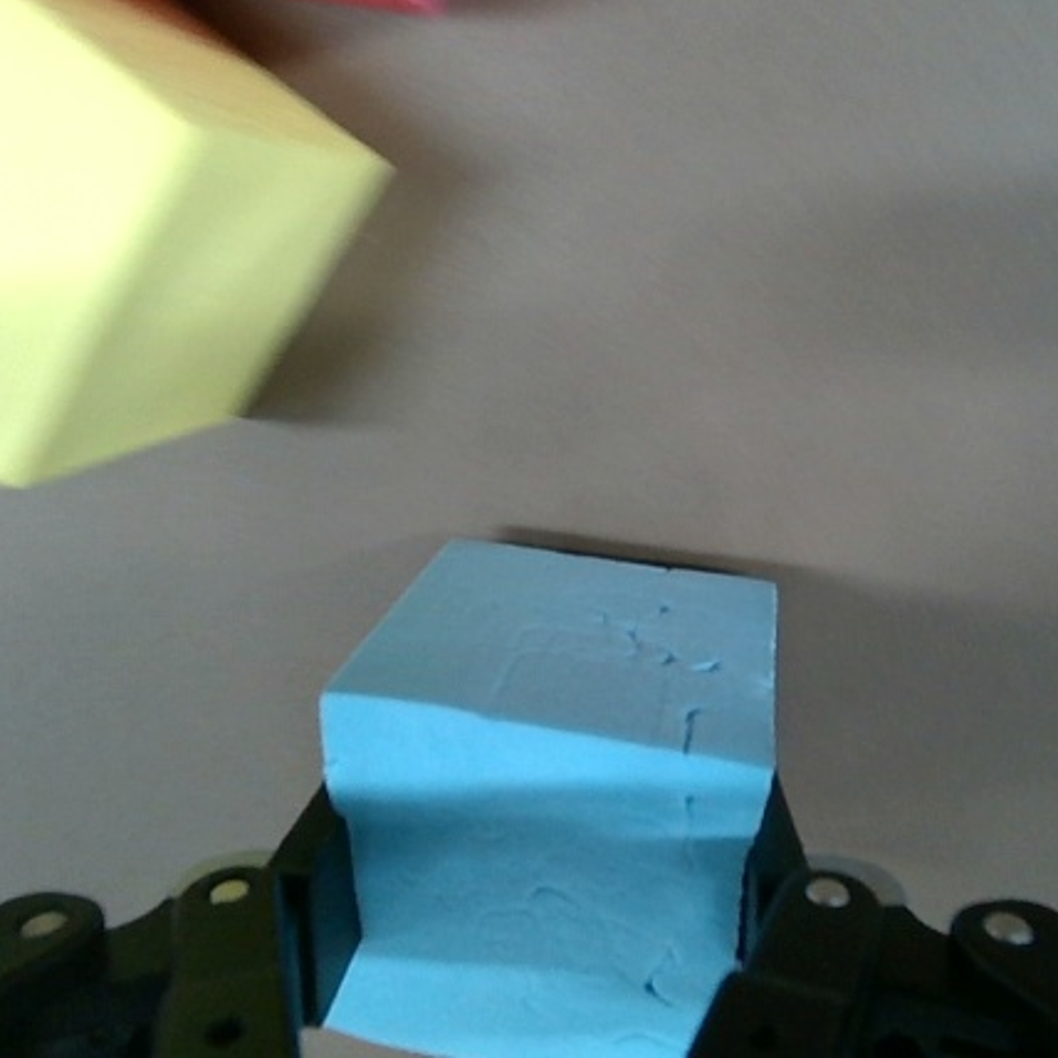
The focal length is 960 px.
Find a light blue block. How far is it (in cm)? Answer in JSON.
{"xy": [547, 735], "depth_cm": 12.6}
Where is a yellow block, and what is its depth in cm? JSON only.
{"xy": [80, 216], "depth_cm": 12.5}
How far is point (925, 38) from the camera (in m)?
0.157
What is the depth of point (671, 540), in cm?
18.7
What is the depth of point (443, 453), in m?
0.190
